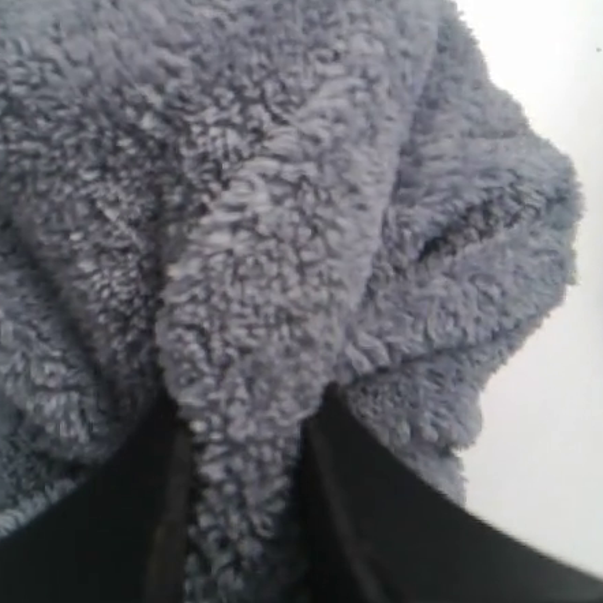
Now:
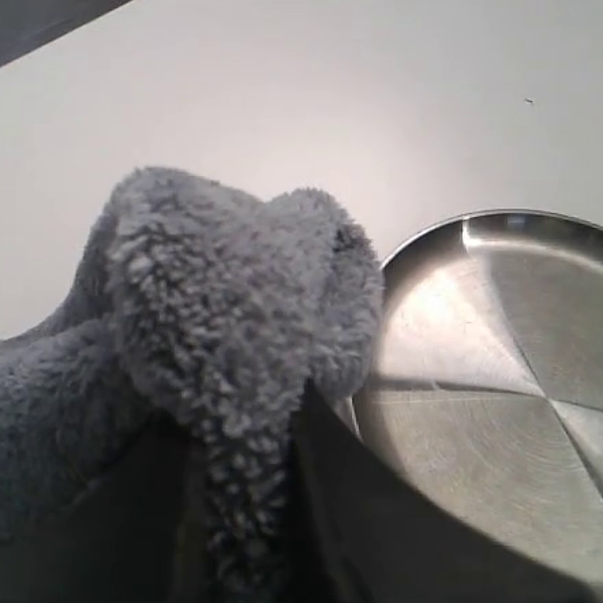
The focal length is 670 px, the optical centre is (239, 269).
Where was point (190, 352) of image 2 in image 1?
moved
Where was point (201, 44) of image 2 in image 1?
out of view
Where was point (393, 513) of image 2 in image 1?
on the gripper
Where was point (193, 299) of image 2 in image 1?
moved
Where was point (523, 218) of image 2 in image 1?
out of view
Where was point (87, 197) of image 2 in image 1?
out of view
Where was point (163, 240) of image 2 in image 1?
moved
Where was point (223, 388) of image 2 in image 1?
moved
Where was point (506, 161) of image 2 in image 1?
out of view
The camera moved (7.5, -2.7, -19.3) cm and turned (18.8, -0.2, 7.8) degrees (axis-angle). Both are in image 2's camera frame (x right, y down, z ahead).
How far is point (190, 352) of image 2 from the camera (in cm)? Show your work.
Same point in image 1: it moved, so can't triangulate
Depth by eye ≈ 9.9 cm
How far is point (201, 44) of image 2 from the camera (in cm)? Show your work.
Same point in image 1: out of view, so can't triangulate
Depth by eye ≈ 58.3 cm
